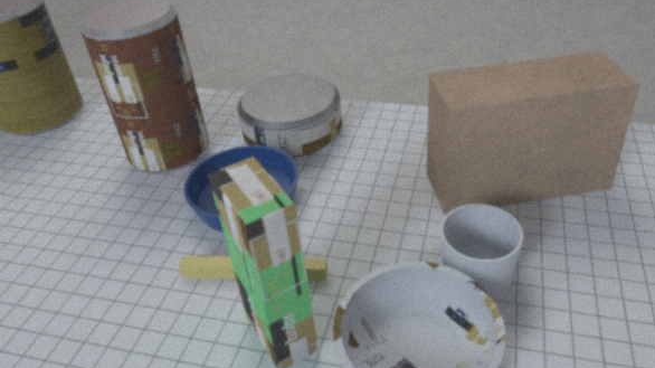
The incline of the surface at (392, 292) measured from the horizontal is 54 deg.
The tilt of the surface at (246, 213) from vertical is 89 deg.
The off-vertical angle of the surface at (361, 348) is 52 deg.
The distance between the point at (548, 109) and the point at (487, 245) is 9.4 centimetres.
